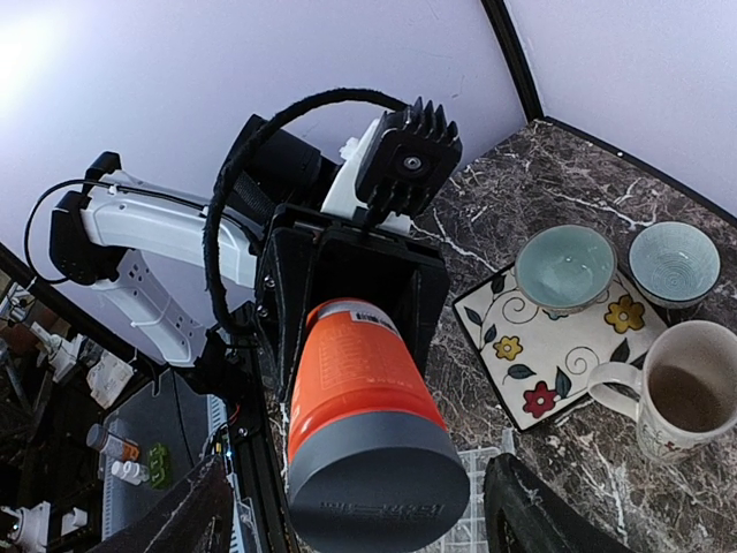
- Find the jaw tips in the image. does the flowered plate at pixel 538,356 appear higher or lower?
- Higher
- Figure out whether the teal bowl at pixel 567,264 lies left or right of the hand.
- Right
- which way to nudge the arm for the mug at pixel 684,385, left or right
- Right
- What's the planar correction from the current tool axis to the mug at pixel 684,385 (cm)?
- Right: 30.6cm, down: 12.2cm
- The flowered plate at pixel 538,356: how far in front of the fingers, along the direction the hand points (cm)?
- 27.4cm
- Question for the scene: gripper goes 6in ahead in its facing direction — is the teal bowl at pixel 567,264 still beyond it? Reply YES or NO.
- YES
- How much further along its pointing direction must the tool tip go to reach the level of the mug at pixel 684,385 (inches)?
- 5.6in
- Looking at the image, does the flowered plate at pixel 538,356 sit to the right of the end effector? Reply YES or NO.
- YES
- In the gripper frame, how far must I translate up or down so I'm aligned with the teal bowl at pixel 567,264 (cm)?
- Down: 8.4cm
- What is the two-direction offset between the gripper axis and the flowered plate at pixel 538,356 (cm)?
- Right: 20.6cm, down: 17.4cm
